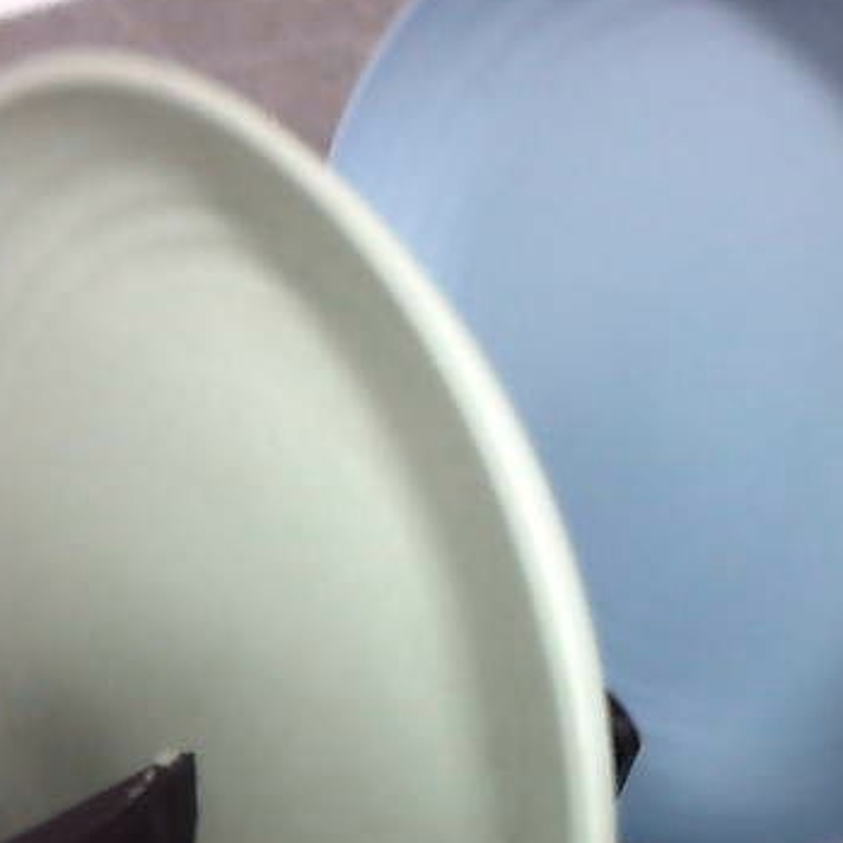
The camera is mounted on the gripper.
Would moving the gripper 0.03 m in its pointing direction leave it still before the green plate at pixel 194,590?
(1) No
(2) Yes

(2)

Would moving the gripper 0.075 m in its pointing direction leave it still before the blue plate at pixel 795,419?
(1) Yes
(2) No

(1)

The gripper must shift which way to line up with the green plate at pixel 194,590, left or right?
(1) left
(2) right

(1)

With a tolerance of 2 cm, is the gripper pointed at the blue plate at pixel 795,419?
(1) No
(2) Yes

(1)

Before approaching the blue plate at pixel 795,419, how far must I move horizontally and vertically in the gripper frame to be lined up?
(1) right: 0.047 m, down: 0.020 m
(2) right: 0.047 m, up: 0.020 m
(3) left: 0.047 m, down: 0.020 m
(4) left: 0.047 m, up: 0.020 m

(2)

